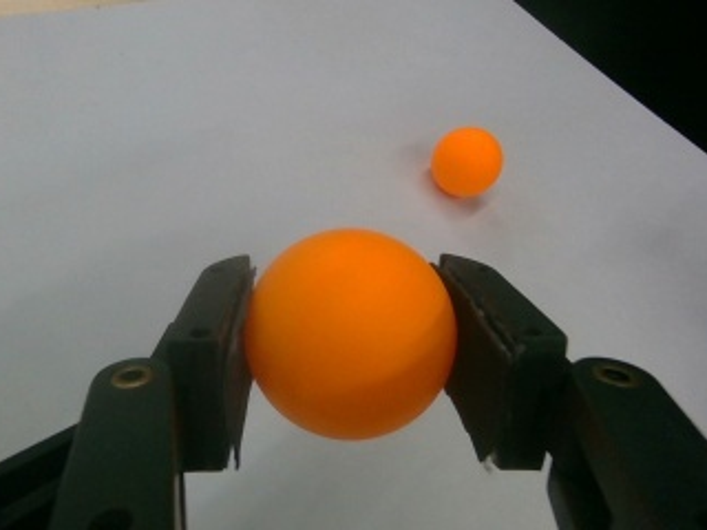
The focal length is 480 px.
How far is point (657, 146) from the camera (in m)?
0.399
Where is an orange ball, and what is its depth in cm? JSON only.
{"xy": [352, 330], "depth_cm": 6.8}
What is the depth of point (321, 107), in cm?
30.6
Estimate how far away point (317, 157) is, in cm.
27.8
